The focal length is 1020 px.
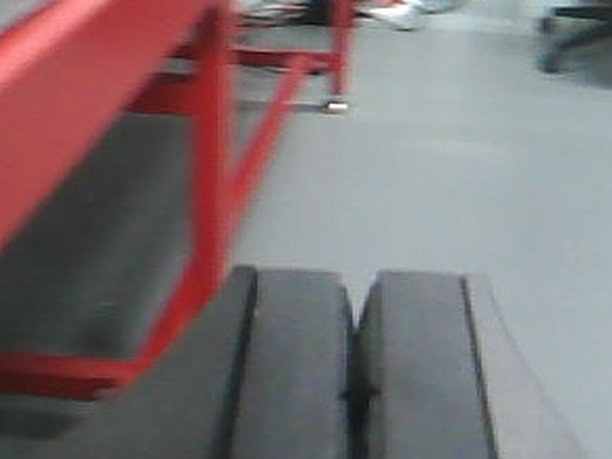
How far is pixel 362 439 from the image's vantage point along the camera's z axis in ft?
0.31

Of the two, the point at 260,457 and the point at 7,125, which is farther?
the point at 7,125

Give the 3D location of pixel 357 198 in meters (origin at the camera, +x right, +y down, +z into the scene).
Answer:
(0.114, -0.068, 2.234)

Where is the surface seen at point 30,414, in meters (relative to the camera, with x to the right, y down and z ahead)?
(-0.412, 0.274, 1.599)

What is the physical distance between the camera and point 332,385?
103 millimetres

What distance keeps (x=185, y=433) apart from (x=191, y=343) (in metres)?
0.02

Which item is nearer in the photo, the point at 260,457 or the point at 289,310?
the point at 260,457

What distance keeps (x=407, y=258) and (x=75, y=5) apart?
1372mm

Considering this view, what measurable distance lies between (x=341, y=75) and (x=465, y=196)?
572 millimetres

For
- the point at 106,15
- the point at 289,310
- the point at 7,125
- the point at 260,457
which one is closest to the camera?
the point at 260,457

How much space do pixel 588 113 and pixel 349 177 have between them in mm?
781

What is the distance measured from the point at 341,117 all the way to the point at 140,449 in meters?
2.58

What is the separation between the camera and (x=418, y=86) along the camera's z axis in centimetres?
286.4

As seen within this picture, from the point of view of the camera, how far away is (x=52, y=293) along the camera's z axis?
1874 mm

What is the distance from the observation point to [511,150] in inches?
97.07

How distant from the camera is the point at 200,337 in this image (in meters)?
0.11

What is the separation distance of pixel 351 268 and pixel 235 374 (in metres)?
1.86

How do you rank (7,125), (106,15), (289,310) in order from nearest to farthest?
1. (289,310)
2. (7,125)
3. (106,15)

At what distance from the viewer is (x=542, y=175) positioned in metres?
2.35

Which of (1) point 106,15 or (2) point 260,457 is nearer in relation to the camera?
(2) point 260,457

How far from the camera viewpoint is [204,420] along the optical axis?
0.314 ft

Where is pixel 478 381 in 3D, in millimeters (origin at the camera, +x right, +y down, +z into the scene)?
(17, 15, 104)

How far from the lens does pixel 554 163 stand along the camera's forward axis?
7.897 feet
